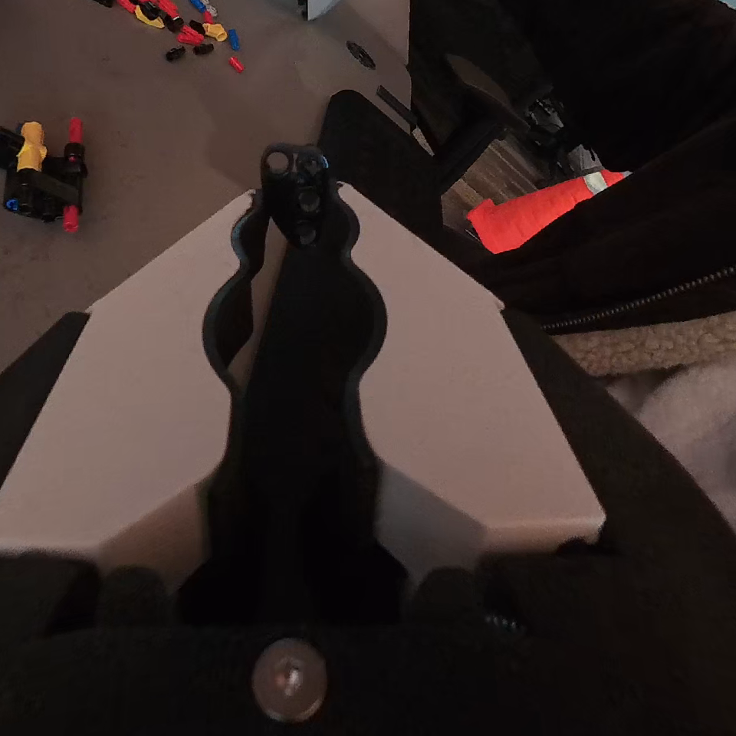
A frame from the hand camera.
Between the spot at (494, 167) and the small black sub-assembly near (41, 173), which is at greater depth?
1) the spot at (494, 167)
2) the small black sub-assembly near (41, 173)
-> 1
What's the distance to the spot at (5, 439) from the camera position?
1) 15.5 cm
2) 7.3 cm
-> 2
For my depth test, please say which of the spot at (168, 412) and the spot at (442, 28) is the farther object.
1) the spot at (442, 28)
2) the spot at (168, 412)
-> 1
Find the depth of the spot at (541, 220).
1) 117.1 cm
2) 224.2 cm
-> 2
